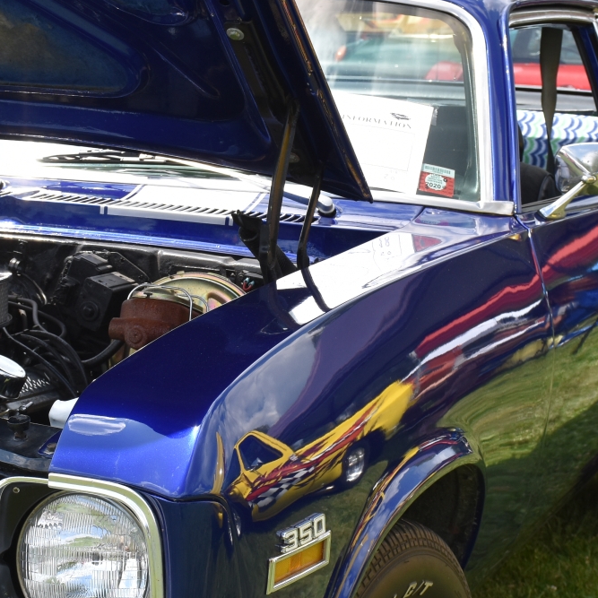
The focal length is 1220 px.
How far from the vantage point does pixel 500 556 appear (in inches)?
102

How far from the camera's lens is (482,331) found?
7.36 ft

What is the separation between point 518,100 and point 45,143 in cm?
152

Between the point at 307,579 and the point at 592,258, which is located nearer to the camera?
the point at 307,579

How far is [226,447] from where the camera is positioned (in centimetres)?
161

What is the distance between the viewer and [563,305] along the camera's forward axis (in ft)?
8.46

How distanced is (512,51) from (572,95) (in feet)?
4.50

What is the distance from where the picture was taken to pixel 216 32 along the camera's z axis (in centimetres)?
210

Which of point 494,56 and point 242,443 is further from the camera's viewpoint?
point 494,56

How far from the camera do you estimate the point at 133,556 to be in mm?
1587

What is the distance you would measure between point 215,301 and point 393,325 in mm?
485

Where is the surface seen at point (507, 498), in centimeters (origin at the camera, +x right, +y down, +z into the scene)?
(41, 40, 245)

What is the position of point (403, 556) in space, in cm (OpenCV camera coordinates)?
(17, 41, 195)

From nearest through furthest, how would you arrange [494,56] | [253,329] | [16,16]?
[253,329] → [16,16] → [494,56]

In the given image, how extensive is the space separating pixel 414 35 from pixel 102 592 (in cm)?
176

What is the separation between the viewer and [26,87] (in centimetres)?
242

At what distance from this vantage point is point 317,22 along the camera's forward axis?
10.1 feet

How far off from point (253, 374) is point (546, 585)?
209 cm

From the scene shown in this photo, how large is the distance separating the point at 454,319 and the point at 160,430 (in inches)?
29.0

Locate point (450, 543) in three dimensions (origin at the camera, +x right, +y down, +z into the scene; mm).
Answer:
(290, 469, 2366)

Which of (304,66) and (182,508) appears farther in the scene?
(304,66)

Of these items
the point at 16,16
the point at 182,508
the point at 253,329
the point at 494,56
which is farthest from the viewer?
the point at 494,56

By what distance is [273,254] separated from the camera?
7.43 feet
